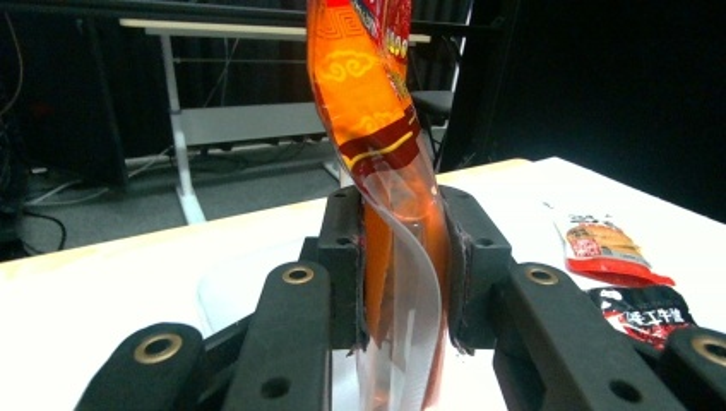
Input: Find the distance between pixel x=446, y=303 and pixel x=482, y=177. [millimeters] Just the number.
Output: 493
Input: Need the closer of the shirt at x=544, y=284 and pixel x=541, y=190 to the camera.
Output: no shirt visible
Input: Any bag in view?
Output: yes
